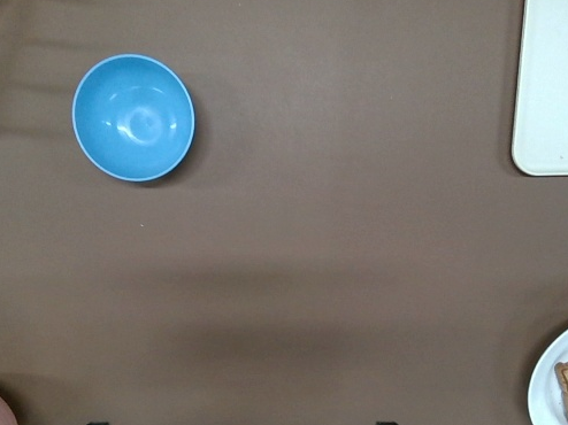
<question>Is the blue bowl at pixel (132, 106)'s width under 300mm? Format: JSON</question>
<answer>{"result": true}</answer>
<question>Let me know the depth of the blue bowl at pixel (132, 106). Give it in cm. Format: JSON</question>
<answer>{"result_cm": 52.7}</answer>
